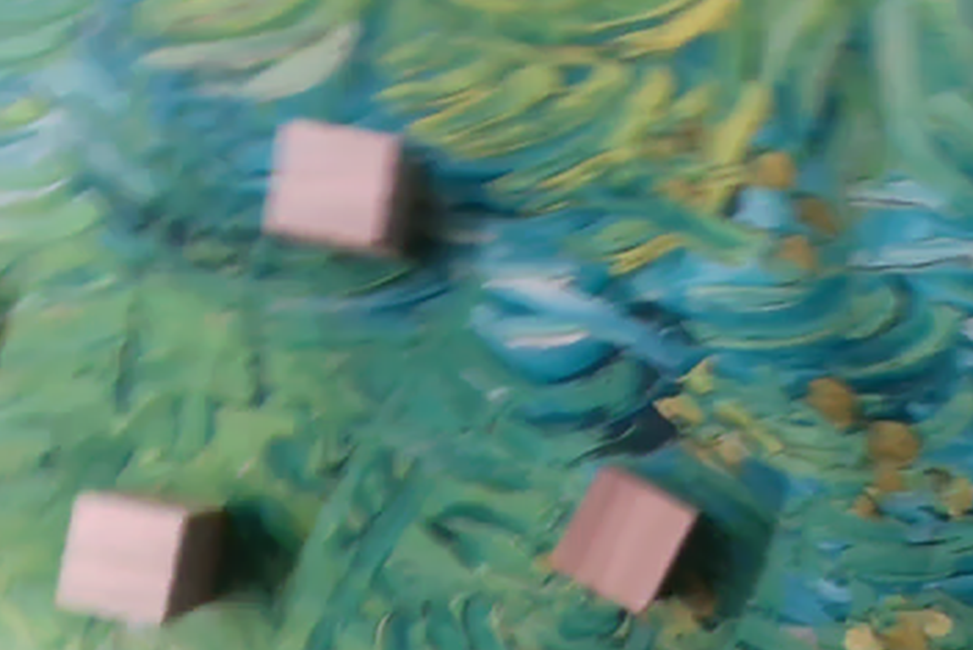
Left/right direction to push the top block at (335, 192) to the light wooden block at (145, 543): left.
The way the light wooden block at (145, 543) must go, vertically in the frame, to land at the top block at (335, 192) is up.
